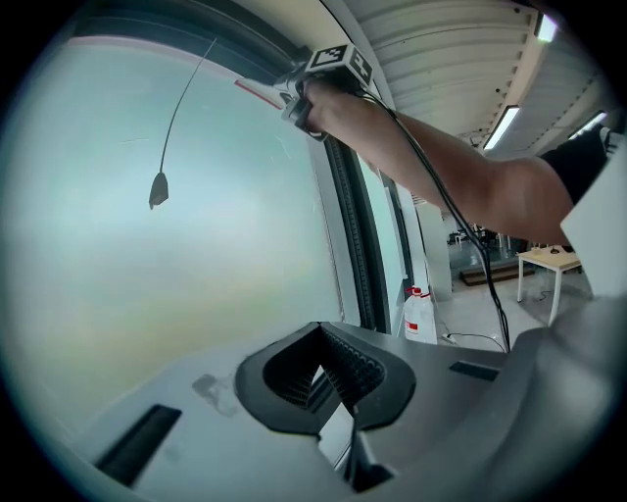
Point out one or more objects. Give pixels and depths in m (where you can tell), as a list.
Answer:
- white bottle (417, 316): 1.033 m
- blade (259, 92)

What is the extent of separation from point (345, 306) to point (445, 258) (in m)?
2.81

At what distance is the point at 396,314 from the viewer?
48.68 inches

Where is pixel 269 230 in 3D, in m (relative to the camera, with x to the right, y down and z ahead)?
(-0.088, -0.038, 0.274)

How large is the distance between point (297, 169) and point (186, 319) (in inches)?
15.83

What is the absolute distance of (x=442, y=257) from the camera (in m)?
2.19

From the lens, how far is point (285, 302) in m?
0.28

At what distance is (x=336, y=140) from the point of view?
41.4 centimetres

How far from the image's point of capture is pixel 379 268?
419 mm

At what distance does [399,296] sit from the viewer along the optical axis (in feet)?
4.67

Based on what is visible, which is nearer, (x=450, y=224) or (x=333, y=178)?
(x=333, y=178)

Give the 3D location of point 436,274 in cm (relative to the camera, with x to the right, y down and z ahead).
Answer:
(221.9, 43.3, 227.9)

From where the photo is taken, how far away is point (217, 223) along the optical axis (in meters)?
0.20

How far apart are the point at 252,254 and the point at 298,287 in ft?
0.41

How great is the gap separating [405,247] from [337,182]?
1.87 metres

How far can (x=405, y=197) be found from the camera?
8.213ft

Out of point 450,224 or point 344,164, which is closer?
point 344,164

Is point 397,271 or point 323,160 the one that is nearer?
point 323,160
